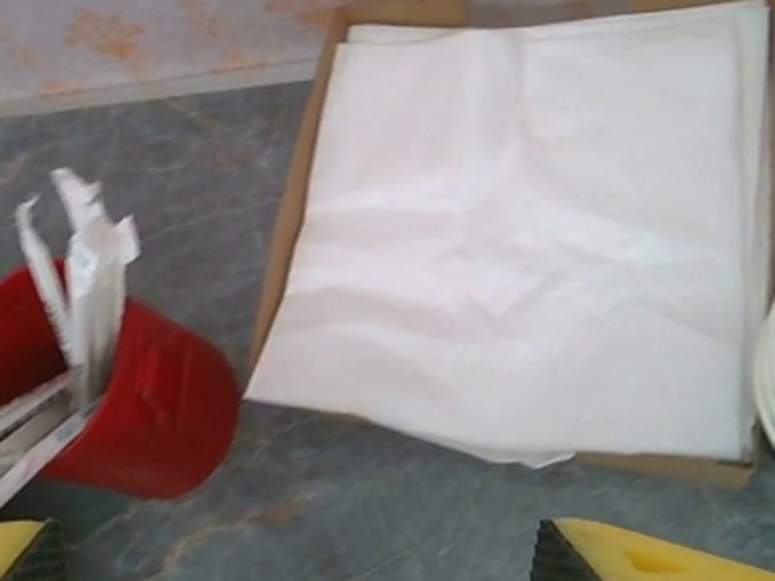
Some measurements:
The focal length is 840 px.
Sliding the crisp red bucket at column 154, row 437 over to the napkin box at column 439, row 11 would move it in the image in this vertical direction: up.
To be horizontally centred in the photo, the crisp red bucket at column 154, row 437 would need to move right.
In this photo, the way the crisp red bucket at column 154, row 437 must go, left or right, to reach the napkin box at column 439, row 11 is right.
